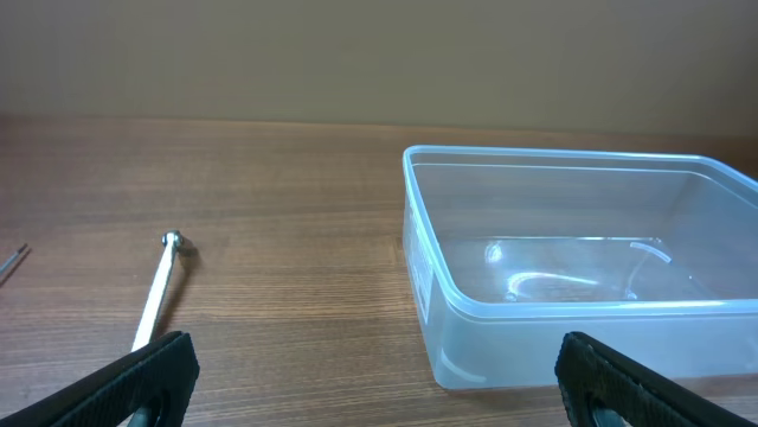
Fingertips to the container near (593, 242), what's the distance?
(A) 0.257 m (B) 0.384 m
(B) 0.384 m
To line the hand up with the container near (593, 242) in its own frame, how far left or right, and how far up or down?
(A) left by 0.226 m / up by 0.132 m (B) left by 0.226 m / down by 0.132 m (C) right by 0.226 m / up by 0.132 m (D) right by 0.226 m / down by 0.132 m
(D) right by 0.226 m / down by 0.132 m
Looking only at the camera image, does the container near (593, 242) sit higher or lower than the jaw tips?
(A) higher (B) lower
(A) higher
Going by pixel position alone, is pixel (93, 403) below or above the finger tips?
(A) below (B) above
(A) below
